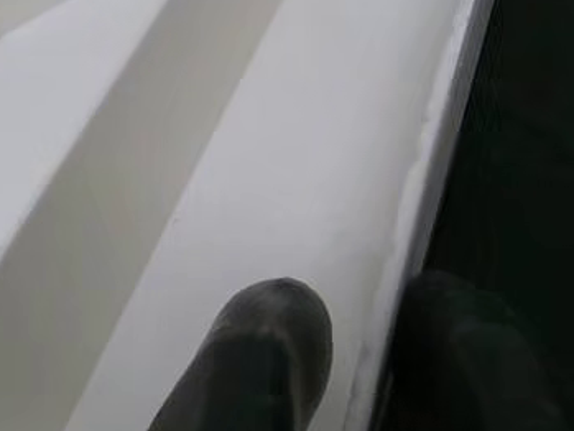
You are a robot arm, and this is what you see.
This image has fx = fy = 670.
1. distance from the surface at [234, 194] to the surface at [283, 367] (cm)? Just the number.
9.0
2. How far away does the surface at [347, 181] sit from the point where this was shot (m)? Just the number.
0.156
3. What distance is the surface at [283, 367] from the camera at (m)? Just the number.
0.070
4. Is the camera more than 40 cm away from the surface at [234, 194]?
No.
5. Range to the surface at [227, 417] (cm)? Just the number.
6.2
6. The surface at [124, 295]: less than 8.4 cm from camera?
No.
